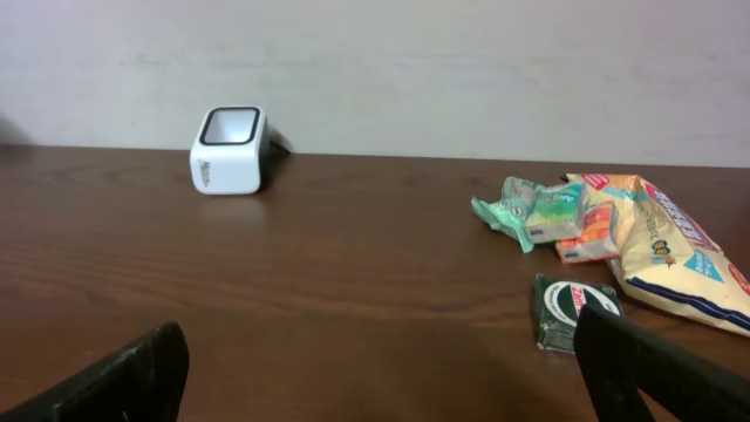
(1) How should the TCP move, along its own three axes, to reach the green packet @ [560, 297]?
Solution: Right 156 millimetres; down 126 millimetres; forward 185 millimetres.
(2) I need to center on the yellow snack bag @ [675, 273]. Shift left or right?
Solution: Right.
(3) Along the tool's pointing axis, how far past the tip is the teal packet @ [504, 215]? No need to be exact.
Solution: ~307 millimetres.
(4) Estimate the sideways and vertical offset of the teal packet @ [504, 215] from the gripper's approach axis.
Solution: Right 144 millimetres; down 108 millimetres.
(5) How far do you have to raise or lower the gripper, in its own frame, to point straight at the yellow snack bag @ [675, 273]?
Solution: Down 100 millimetres.
